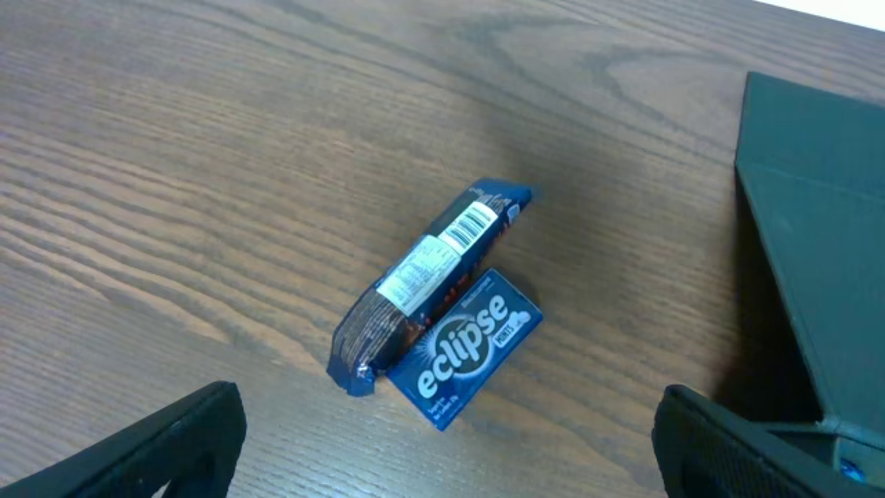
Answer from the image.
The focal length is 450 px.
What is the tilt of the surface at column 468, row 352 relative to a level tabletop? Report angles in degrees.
2
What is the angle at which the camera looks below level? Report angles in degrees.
70
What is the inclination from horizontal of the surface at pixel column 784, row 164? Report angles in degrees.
3
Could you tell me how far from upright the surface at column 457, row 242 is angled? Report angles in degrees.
87
